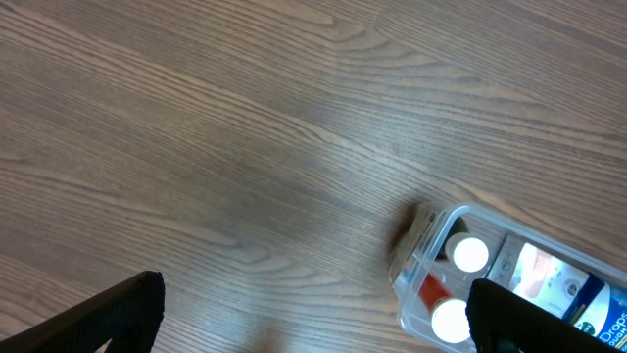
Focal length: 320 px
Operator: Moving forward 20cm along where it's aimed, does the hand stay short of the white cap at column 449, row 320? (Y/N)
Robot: N
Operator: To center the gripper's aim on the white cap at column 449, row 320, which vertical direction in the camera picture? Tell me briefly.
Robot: Down in the wrist-cam view.
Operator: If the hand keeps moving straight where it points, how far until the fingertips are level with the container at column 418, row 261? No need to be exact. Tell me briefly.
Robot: Roughly 16cm.
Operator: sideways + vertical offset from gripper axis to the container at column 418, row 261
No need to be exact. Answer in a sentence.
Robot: Move the gripper 10cm to the right and 13cm down.
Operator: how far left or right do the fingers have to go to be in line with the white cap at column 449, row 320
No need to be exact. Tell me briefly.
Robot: Approximately 10cm to the right.
